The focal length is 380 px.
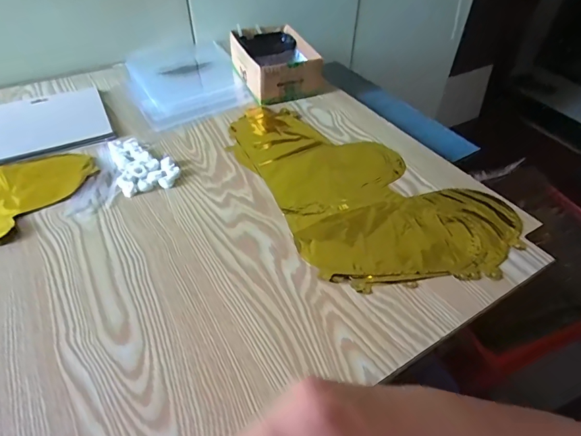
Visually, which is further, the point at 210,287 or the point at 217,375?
the point at 210,287

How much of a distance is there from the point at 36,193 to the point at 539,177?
102.5 centimetres

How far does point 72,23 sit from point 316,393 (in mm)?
956

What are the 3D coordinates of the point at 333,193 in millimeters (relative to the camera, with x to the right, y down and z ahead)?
(60, -35, 540)

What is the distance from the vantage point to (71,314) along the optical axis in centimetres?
40.2

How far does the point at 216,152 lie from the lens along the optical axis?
0.607 meters

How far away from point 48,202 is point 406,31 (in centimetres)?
152.8

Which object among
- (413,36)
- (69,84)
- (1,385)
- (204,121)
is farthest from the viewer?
(413,36)

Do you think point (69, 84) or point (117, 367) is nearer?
point (117, 367)

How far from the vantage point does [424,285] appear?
1.403 feet

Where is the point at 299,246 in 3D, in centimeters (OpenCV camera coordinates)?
(1.1, 3.4, 46.5)

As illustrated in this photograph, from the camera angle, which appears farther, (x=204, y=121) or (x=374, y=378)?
(x=204, y=121)

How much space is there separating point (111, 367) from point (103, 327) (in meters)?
0.047

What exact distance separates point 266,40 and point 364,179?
438 millimetres

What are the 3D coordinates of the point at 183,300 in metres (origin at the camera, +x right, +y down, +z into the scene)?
(-0.116, 0.089, 0.414)

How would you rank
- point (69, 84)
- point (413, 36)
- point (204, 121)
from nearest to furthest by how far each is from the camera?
point (204, 121)
point (69, 84)
point (413, 36)

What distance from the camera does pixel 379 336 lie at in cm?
38.4

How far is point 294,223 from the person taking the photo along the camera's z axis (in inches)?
19.00

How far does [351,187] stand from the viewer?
0.548 meters

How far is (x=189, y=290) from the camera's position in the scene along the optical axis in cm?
42.4

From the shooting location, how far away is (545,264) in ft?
1.477

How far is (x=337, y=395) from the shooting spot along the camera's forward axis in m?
0.208

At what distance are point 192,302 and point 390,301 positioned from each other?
0.213m
